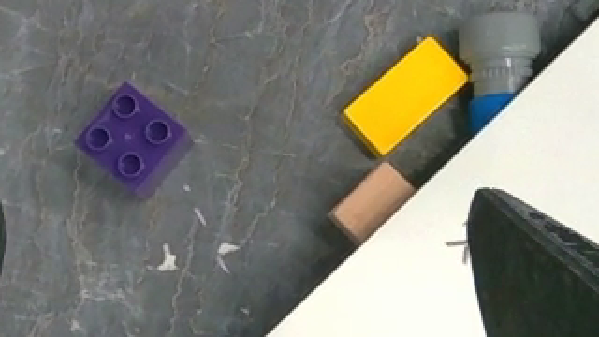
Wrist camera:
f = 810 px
Q1. Suppose the yellow brick at (x=427, y=75) gets towed away from the small purple brick at (x=135, y=137). Which side of the yellow brick at (x=427, y=75) is at the front, right or left?
A1. Right.

Q2. Using the usual image convention with the origin at the top-left corner, which has a greater row index: the small purple brick at (x=135, y=137) or the yellow brick at (x=427, y=75)?
A2. The small purple brick.

Q3. If this image were projected onto a thin screen and watched from behind the screen, would the small purple brick at (x=135, y=137) appear to the left or right of the yellow brick at (x=427, y=75)?
A3. Right.

